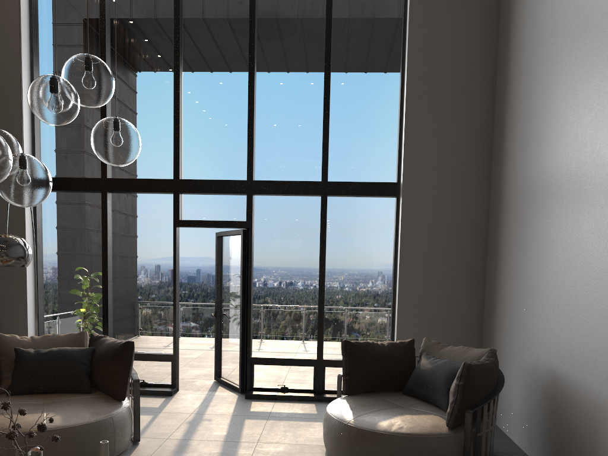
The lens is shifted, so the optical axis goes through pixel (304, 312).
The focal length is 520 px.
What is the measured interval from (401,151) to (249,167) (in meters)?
1.73

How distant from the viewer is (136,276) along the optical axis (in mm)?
6235

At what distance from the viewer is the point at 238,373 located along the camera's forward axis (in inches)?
252

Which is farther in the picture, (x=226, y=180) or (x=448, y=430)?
(x=226, y=180)

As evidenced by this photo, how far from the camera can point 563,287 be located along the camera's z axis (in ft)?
12.5

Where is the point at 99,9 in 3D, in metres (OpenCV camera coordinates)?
(-2.32, -3.43, 5.89)

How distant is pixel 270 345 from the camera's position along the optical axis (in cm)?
622

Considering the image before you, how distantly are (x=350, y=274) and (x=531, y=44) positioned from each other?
2842mm

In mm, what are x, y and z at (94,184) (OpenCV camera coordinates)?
(-2450, -1497, 6066)

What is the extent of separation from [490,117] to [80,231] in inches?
191

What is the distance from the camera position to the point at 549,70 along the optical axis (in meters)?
4.17

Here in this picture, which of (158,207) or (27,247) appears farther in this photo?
(158,207)

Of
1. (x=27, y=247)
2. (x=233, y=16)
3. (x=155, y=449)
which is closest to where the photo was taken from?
(x=27, y=247)

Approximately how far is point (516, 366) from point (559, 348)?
0.90 metres

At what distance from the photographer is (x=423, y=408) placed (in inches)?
168

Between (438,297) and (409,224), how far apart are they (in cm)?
88

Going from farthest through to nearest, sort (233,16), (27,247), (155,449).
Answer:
(233,16), (155,449), (27,247)

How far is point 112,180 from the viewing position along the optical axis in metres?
6.05

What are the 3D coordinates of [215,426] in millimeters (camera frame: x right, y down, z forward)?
(-846, 1089, 4989)

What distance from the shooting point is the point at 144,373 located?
248 inches

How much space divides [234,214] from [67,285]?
2.21 metres

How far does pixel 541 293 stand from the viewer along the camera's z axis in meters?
4.20

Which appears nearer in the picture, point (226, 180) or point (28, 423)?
point (28, 423)
